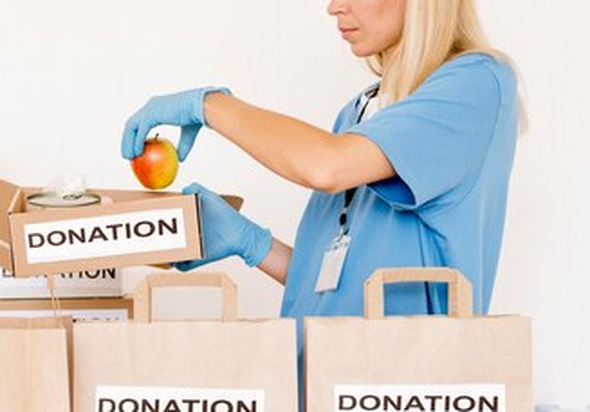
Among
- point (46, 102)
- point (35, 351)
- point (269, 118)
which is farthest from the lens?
point (46, 102)

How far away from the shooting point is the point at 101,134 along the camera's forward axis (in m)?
2.96

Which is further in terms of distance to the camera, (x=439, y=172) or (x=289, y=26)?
(x=289, y=26)

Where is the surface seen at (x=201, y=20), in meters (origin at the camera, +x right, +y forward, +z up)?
(-0.24, 2.99, 0.47)

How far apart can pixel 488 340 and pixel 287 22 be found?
176cm

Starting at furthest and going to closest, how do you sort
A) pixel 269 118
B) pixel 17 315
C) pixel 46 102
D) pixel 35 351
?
pixel 46 102 > pixel 17 315 > pixel 269 118 > pixel 35 351

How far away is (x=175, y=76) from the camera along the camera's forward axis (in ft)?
9.75

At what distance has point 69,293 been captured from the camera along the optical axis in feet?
7.63

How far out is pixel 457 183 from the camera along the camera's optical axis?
179cm

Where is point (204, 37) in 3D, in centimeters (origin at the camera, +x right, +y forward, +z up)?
(-23, 299, 43)

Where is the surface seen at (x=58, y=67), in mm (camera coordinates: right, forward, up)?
(-606, 2972, 354)

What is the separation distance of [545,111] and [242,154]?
78 centimetres

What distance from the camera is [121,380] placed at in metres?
1.36

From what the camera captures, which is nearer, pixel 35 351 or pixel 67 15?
pixel 35 351

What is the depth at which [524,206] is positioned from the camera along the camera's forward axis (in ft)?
9.93

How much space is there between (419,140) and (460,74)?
0.47ft

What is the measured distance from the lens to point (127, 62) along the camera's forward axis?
297 centimetres

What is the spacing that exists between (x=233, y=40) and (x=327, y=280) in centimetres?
124

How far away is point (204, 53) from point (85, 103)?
0.33m

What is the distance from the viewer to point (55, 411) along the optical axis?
1308 mm

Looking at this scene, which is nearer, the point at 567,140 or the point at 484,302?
the point at 484,302

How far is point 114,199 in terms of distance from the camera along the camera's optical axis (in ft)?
5.18

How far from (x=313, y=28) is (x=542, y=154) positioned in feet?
2.18
